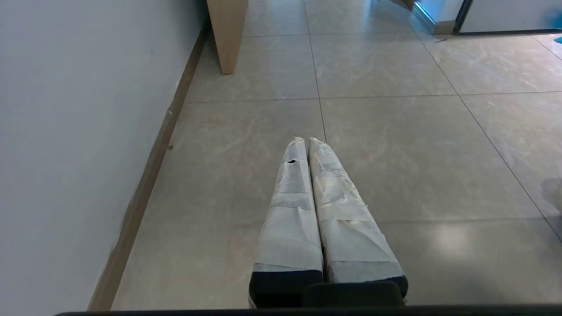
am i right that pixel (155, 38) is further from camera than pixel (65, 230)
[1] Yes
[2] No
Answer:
[1]
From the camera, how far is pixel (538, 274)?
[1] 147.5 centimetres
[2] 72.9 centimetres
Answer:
[2]
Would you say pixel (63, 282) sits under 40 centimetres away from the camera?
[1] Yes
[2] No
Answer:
[2]
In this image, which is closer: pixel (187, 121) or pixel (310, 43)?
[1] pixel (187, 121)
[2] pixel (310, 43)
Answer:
[1]
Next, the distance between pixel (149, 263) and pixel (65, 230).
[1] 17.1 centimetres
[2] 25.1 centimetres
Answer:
[2]
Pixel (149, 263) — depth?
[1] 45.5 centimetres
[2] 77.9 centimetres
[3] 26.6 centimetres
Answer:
[2]
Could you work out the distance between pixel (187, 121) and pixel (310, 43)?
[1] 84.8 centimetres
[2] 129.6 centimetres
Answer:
[1]
